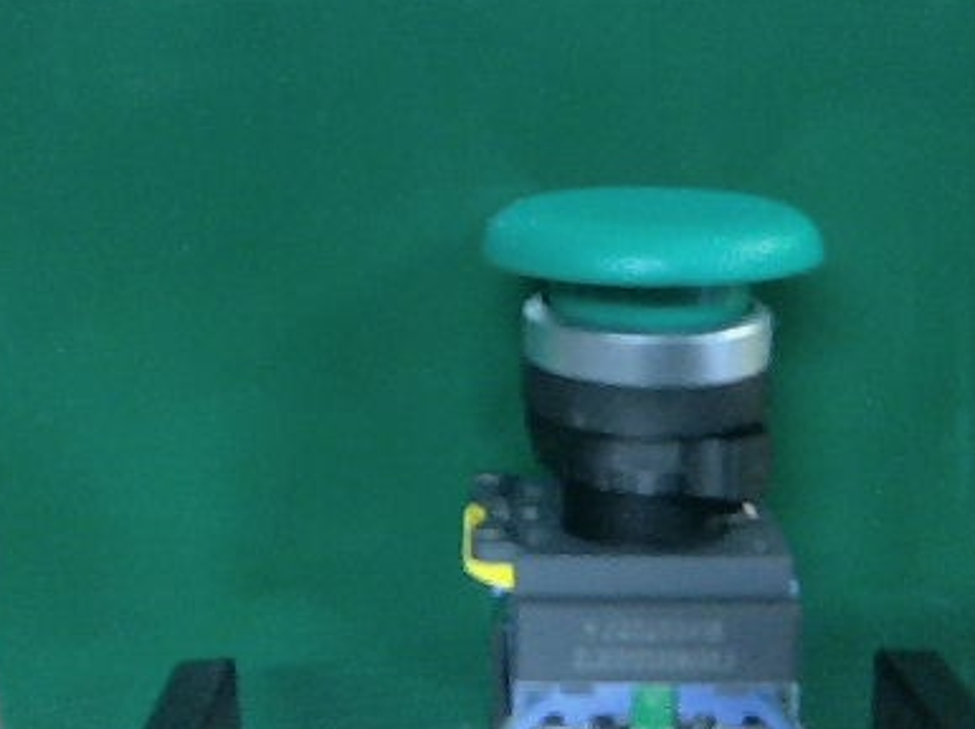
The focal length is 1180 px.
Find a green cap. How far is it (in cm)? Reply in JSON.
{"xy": [652, 259], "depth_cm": 13.2}
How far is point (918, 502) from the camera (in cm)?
15.6
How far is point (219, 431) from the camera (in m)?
0.154
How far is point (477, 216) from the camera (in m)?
0.150
